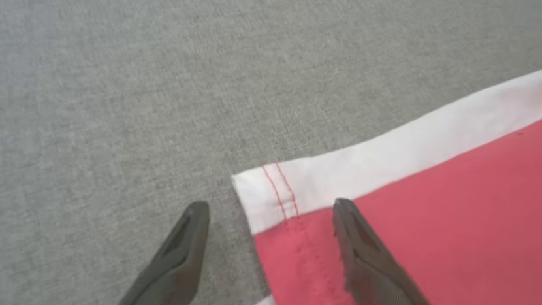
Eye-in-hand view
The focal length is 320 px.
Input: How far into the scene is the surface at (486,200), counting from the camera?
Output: about 0.115 meters
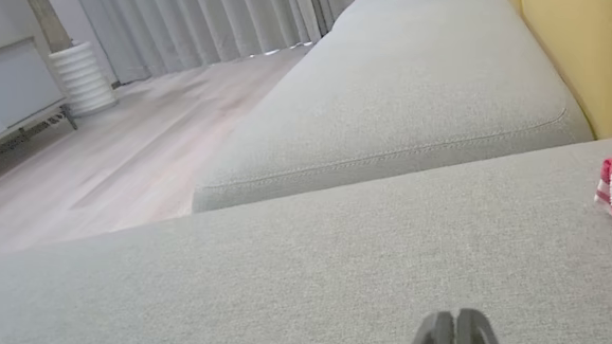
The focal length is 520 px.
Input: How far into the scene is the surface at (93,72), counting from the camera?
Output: about 3.607 meters
